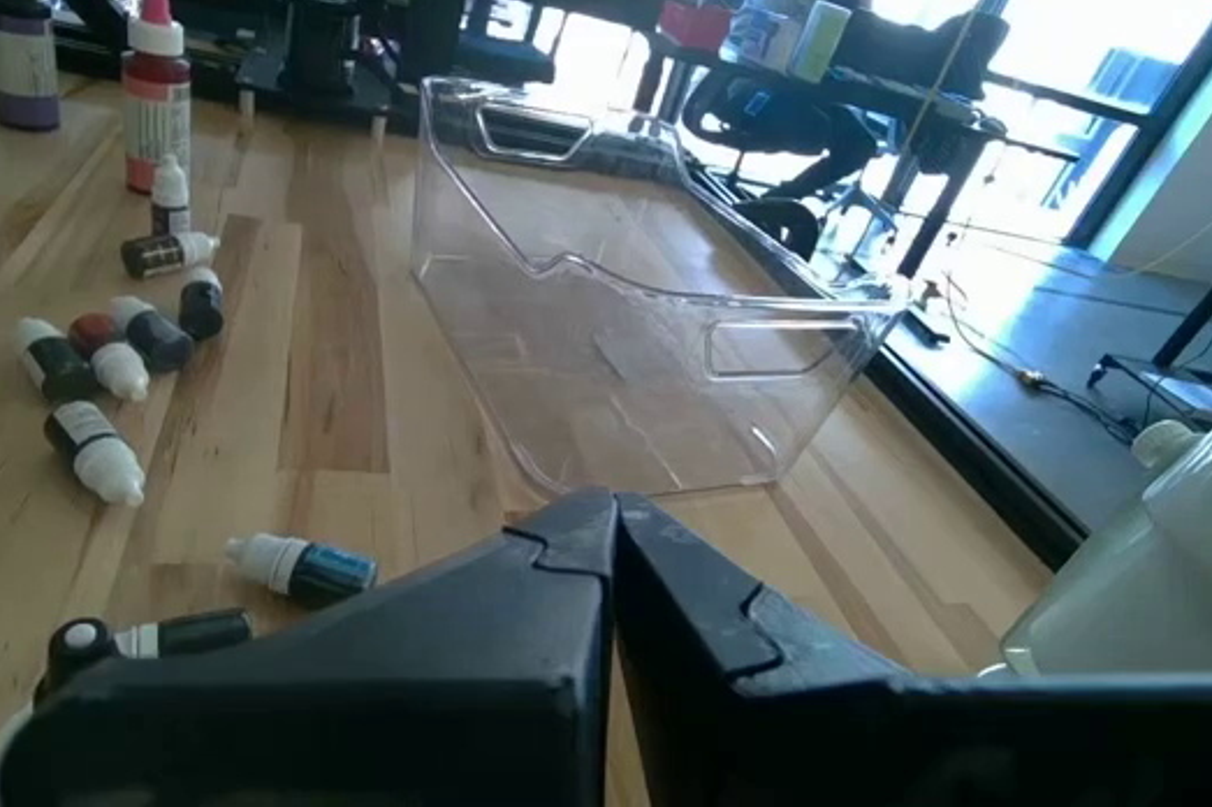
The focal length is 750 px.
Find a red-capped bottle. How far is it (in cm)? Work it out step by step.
Location: (154, 66)
Edges: (123, 83), (188, 83)
Apparent size = 188 − 123 = 65 px
Physical size ≈ 3.5 cm
Distance from the camera = focal length × physical size ÷ apparent size = 750 × 3.5 ÷ 65 = 40.4 cm
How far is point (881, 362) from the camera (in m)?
0.496
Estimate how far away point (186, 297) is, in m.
0.342
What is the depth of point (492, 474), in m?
0.318
